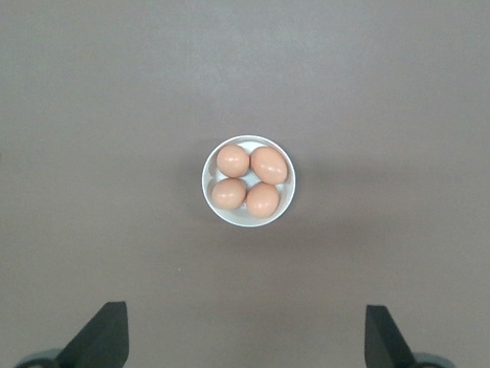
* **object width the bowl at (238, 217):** 11.9 cm
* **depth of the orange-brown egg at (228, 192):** 51.8 cm
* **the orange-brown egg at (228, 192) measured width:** 4.3 cm
